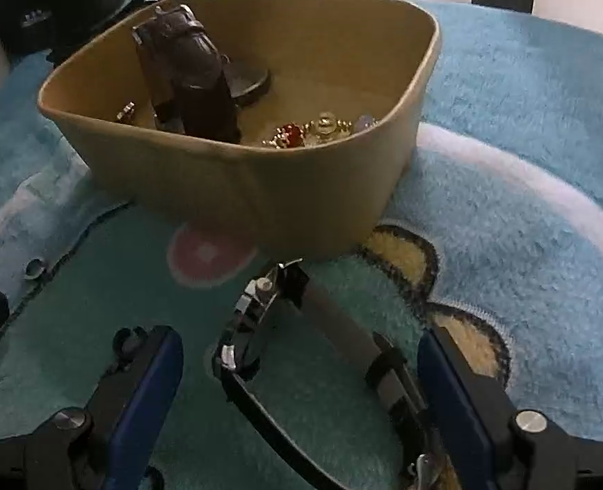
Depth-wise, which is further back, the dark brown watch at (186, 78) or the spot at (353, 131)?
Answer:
the spot at (353, 131)
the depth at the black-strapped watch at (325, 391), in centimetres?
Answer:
11.8 cm
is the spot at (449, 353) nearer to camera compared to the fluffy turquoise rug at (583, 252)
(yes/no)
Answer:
yes
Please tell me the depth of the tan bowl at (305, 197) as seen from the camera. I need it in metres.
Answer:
0.118 m
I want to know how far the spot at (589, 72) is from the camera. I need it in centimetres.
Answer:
19.6 cm
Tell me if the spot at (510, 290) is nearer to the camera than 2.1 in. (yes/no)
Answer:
no
